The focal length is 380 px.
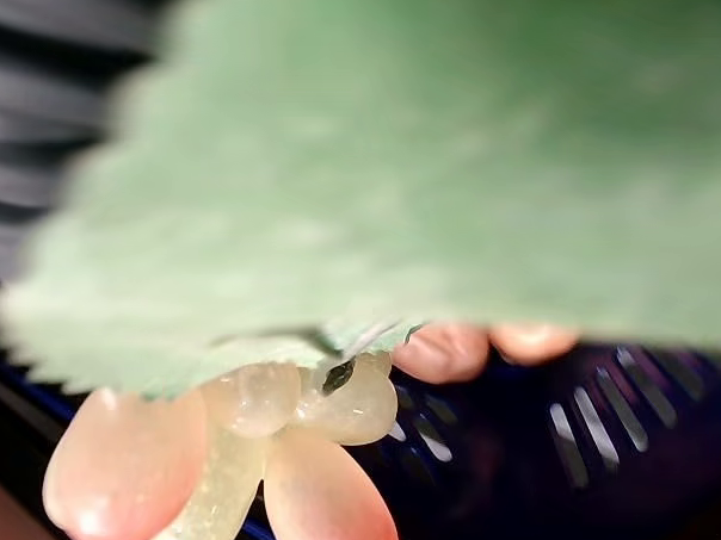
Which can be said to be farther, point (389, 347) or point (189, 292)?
point (389, 347)

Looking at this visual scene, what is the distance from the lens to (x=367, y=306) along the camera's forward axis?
0.215ft

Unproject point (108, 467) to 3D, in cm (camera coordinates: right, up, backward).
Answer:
(-4.6, -3.6, -6.5)

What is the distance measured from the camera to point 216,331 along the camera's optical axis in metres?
0.07

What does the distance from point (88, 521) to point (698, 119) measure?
12.0 cm

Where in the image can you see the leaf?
(449, 168)

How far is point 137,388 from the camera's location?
0.07 meters

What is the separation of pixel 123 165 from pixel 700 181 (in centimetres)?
8.7

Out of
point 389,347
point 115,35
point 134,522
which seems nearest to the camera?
point 115,35

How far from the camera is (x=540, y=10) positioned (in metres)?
0.04

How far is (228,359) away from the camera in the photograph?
7.7cm

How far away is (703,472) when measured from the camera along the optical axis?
14.4cm

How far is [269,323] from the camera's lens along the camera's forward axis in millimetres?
73

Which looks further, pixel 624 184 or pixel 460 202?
pixel 624 184

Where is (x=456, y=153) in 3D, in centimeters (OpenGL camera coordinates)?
(1.1, 1.3, -4.4)

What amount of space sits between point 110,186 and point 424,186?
0.04 m

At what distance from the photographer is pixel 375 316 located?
0.07 metres

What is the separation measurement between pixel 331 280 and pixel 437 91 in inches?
1.17
